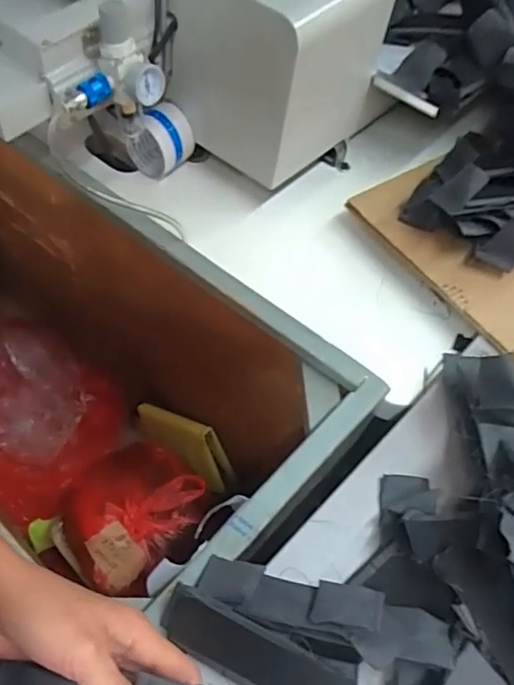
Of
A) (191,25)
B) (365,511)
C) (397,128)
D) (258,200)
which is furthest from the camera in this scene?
(397,128)

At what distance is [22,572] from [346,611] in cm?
27.5

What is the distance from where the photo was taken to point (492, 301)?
715mm

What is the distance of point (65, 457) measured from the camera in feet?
4.31

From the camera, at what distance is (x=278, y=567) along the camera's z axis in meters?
0.50

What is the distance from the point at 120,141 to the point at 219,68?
0.24 meters

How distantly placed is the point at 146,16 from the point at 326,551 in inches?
27.09

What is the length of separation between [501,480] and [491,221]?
334 mm

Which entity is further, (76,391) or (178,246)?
(76,391)

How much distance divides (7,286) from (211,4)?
100.3 cm

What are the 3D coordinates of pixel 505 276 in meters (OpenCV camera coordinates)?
(0.282, -0.071, 0.720)

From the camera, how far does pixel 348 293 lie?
787 millimetres

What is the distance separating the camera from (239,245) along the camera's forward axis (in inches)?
32.49

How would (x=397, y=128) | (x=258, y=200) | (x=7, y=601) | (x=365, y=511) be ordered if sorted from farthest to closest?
(x=397, y=128)
(x=258, y=200)
(x=365, y=511)
(x=7, y=601)

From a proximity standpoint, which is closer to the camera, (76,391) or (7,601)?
(7,601)

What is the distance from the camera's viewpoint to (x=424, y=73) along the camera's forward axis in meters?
0.83

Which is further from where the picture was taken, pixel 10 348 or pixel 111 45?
pixel 10 348

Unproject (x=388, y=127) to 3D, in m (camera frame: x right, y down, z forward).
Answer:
(0.195, -0.331, 0.954)

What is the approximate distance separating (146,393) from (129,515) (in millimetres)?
417

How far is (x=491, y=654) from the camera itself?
0.43m

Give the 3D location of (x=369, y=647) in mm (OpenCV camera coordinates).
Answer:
(83, 234, 423)

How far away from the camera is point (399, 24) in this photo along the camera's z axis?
0.85 m

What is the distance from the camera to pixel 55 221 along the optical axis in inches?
39.77
